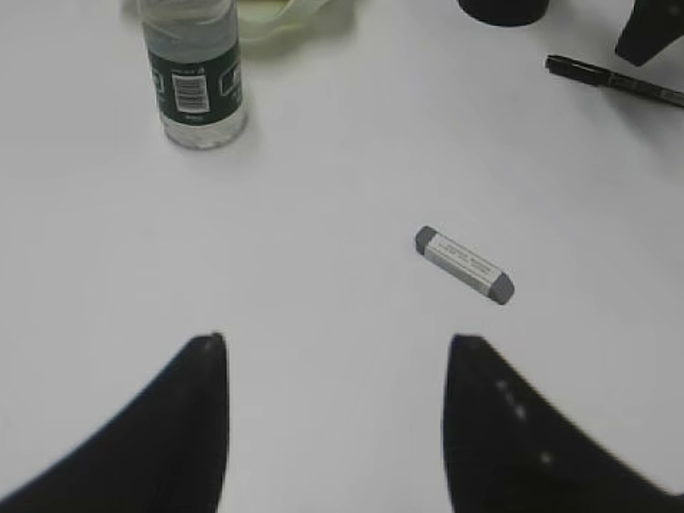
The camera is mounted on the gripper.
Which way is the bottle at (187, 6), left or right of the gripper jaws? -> Left for the bottle at (187, 6).
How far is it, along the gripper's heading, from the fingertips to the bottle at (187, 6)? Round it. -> 13 inches along the approach axis.
